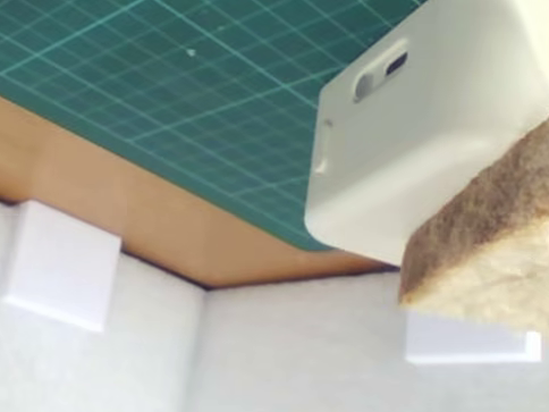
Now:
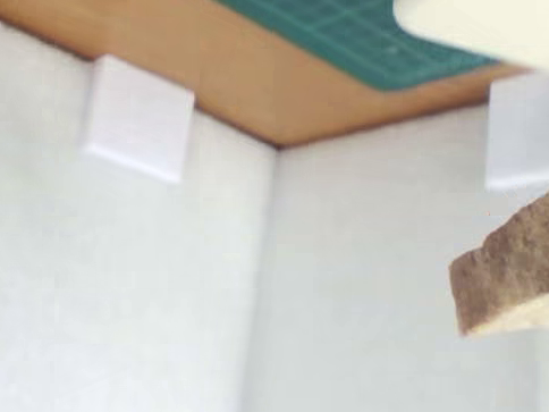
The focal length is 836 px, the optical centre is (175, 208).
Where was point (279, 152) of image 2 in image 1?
[207, 293]
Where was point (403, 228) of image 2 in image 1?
[326, 388]
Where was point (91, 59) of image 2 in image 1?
[14, 204]
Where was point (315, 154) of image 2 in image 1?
[243, 300]
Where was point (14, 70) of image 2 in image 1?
out of view
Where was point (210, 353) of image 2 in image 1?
out of view
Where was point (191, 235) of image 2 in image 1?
[112, 383]
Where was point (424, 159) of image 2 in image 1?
[348, 317]
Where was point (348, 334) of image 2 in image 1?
out of view
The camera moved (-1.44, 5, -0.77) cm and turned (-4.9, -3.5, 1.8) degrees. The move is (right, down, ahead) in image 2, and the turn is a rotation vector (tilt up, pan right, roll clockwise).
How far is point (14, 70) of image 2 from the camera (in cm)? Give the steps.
Match in image 1: out of view, so can't triangulate
Depth by eye ≈ 50.4 cm
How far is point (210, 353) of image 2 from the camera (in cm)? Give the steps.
Match in image 1: out of view, so can't triangulate
Depth by eye ≈ 56.9 cm
